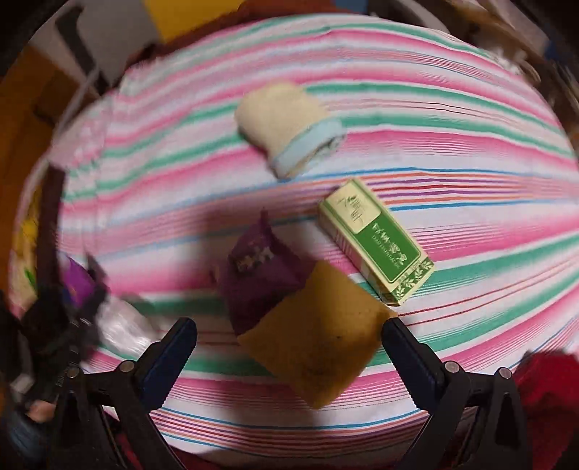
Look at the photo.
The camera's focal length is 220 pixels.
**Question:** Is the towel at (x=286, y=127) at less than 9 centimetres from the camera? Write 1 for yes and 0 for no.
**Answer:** 0

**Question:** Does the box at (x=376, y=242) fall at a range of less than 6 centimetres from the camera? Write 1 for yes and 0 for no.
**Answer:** 0

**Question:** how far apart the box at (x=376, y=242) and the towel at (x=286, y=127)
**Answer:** 8.4 centimetres

